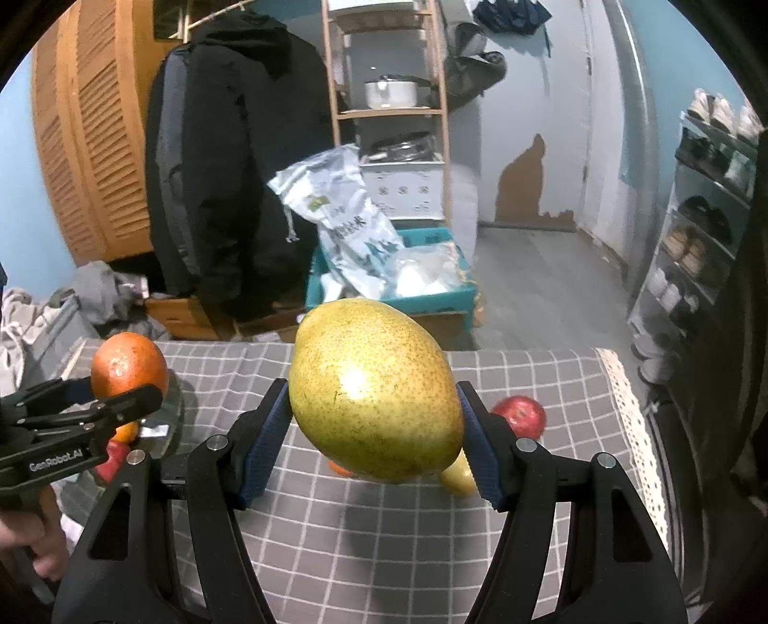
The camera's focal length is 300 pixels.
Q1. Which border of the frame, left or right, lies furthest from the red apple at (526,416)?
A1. left

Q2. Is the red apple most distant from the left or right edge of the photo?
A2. left

